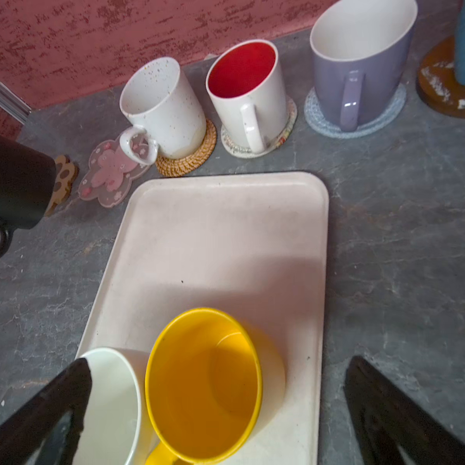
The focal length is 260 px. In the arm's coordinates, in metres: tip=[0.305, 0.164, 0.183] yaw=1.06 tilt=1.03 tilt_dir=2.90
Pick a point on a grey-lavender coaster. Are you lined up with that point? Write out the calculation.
Grey-lavender coaster: at (381, 117)
Where the gripper would land if lowered vertically: (264, 376)
Gap right in the image ≈ 0.137 m
Gap up in the image ≈ 0.234 m
Image right, in the arm's axes = (cos(yaw), sin(yaw)) = (cos(1.06), sin(1.06)) = (0.489, 0.872)
Image up, in the arm's axes = (-sin(yaw), cos(yaw)) = (-0.872, 0.489)
Move = gap right * image right + gap up * image up = 0.137 * (0.489, 0.872) + 0.234 * (-0.872, 0.489) = (-0.137, 0.234) m
New position = tip + move = (0.305, 0.164) + (-0.137, 0.234) = (0.168, 0.398) m
Distance to move = sqrt((-0.137)^2 + 0.234^2) = 0.271 m
Lined up (within 0.02 m)? 0.271 >= 0.02, so no
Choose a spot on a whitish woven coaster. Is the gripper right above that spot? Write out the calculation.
Whitish woven coaster: at (231, 147)
Where the gripper would land if lowered vertically: (264, 376)
Gap right in the image ≈ -0.036 m
Gap up in the image ≈ 0.259 m
Image right, in the arm's axes = (cos(yaw), sin(yaw)) = (cos(1.06), sin(1.06)) = (0.489, 0.872)
Image up, in the arm's axes = (-sin(yaw), cos(yaw)) = (-0.872, 0.489)
Move = gap right * image right + gap up * image up = -0.036 * (0.489, 0.872) + 0.259 * (-0.872, 0.489) = (-0.243, 0.095) m
New position = tip + move = (0.305, 0.164) + (-0.243, 0.095) = (0.062, 0.259) m
Distance to move = sqrt((-0.243)^2 + 0.095^2) = 0.261 m
Lined up (within 0.02 m)? 0.261 >= 0.02, so no
